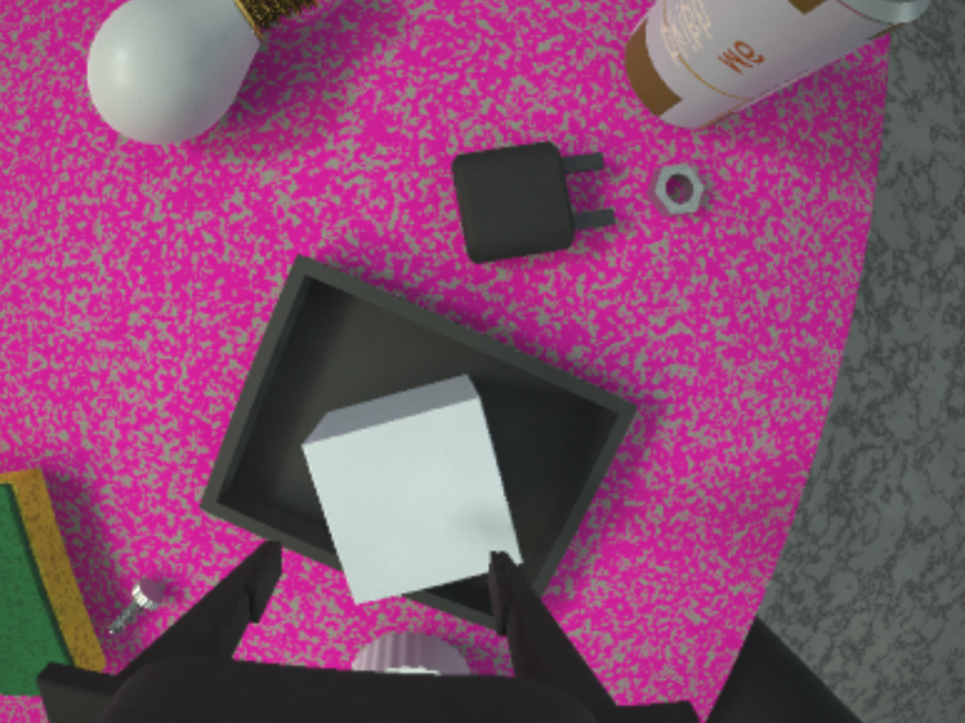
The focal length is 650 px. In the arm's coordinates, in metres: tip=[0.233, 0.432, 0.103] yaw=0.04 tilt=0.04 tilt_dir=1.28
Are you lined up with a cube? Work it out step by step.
Cube: at (412, 489)
Spot straight below the gripper: (393, 495)
Error right in the image ≈ 0.006 m
Error up in the image ≈ 0.002 m
Image right, in the arm's axes = (cos(yaw), sin(yaw)) = (cos(0.04), sin(0.04)) = (0.999, 0.040)
Image up, in the arm's axes = (-sin(yaw), cos(yaw)) = (-0.040, 0.999)
Move = error right × image right + error up × image up = 0.006 × (0.999, 0.040) + 0.002 × (-0.040, 0.999) = (0.006, 0.002) m
New position = tip + move = (0.233, 0.432) + (0.006, 0.002) = (0.239, 0.434) m
Length of the move = √(0.006² + 0.002²) = 0.006 m
Lined up (within 0.02 m)? 0.006 < 0.02, so yes
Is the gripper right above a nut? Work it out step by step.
Nut: at (686, 183)
Spot straight below the gripper: (393, 495)
Error right in the image ≈ 0.111 m
Error up in the image ≈ 0.113 m
Image right, in the arm's axes = (cos(yaw), sin(yaw)) = (cos(0.04), sin(0.04)) = (0.999, 0.040)
Image up, in the arm's axes = (-sin(yaw), cos(yaw)) = (-0.040, 0.999)
Move = error right × image right + error up × image up = 0.111 × (0.999, 0.040) + 0.113 × (-0.040, 0.999) = (0.106, 0.117) m
New position = tip + move = (0.233, 0.432) + (0.106, 0.117) = (0.339, 0.549) m
Length of the move = √(0.106² + 0.117²) = 0.158 m
Lined up (within 0.02 m)? 0.158 ≥ 0.02, so no
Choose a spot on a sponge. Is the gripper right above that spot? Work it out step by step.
Sponge: at (6, 579)
Spot straight below the gripper: (393, 495)
Error right in the image ≈ -0.171 m
Error up in the image ≈ -0.062 m
Image right, in the arm's axes = (cos(yaw), sin(yaw)) = (cos(0.04), sin(0.04)) = (0.999, 0.040)
Image up, in the arm's axes = (-sin(yaw), cos(yaw)) = (-0.040, 0.999)
Move = error right × image right + error up × image up = -0.171 × (0.999, 0.040) + (-0.062) × (-0.040, 0.999) = (-0.168, -0.069) m
New position = tip + move = (0.233, 0.432) + (-0.168, -0.069) = (0.065, 0.363) m
Length of the move = √((-0.168)² + (-0.069)²) = 0.182 m
Lined up (within 0.02 m)? 0.182 ≥ 0.02, so no
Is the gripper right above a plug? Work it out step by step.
Plug: at (522, 200)
Spot straight below the gripper: (393, 495)
Error right in the image ≈ 0.041 m
Error up in the image ≈ 0.096 m
Image right, in the arm's axes = (cos(yaw), sin(yaw)) = (cos(0.04), sin(0.04)) = (0.999, 0.040)
Image up, in the arm's axes = (-sin(yaw), cos(yaw)) = (-0.040, 0.999)
Move = error right × image right + error up × image up = 0.041 × (0.999, 0.040) + 0.096 × (-0.040, 0.999) = (0.037, 0.098) m
New position = tip + move = (0.233, 0.432) + (0.037, 0.098) = (0.270, 0.530) m
Length of the move = √(0.037² + 0.098²) = 0.105 m
Lined up (within 0.02 m)? 0.105 ≥ 0.02, so no
